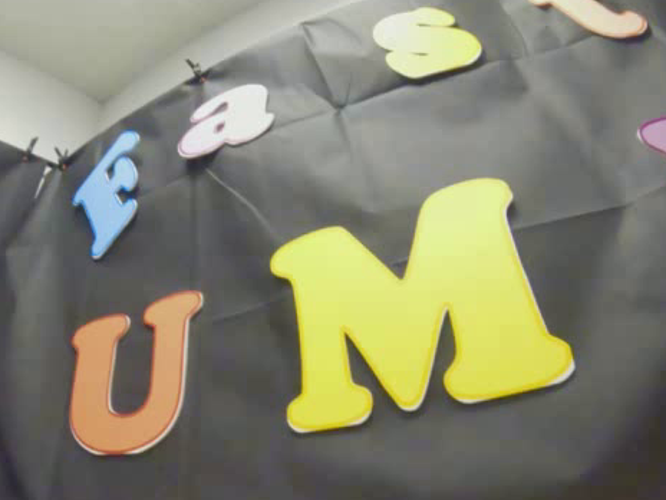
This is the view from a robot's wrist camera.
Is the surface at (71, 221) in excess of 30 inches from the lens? Yes
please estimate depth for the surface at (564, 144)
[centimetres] 56.6 centimetres
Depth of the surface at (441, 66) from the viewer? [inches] 29.9 inches
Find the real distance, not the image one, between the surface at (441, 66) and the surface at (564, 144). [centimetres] 29.9 centimetres
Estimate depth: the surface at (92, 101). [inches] 77.0 inches
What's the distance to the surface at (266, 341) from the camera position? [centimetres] 58.7 centimetres
